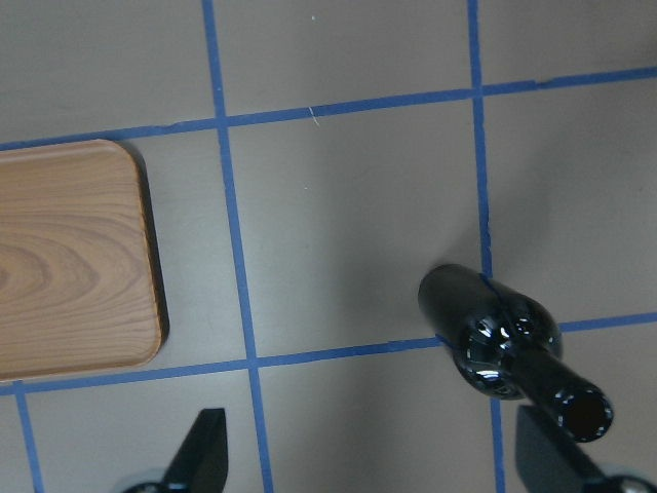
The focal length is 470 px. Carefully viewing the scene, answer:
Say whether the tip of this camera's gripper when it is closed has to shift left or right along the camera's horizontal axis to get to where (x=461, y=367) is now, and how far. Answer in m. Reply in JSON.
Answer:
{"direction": "right", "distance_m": 0.076}

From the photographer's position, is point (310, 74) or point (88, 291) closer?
point (310, 74)

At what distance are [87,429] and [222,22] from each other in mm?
432

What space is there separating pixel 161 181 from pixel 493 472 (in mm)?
453

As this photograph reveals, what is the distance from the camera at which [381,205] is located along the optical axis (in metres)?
0.46

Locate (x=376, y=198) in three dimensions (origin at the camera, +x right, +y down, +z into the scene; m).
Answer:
(0.042, -0.046, 0.461)

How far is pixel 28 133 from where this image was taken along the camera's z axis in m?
0.45

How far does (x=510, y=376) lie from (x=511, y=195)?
0.737 feet

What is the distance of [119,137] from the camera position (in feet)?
1.49

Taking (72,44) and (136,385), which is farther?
(136,385)

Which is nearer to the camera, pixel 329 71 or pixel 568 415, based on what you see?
pixel 568 415

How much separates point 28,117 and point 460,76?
1.354 feet

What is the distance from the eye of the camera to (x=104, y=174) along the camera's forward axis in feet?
1.50

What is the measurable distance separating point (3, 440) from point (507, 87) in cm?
62.4

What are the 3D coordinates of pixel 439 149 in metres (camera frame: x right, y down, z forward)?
(0.102, -0.092, 0.454)

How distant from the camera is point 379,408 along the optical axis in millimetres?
491

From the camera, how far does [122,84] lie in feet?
1.47

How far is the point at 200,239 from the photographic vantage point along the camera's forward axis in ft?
1.53

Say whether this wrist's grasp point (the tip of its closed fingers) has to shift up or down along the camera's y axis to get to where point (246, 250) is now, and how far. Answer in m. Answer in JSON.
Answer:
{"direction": "up", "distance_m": 0.054}

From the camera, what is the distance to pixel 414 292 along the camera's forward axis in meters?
0.47

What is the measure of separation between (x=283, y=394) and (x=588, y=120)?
402 millimetres

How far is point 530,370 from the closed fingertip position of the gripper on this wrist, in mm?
145

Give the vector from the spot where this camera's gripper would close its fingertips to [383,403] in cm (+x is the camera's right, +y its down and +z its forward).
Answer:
(4.0, 10.4, 33.0)

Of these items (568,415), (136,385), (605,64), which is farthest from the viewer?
(136,385)

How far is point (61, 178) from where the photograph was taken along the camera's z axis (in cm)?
45.9

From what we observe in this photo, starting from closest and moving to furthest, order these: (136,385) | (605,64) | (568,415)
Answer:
(568,415)
(605,64)
(136,385)

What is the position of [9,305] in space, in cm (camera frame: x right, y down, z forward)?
(-32.6, 6.0, 47.6)
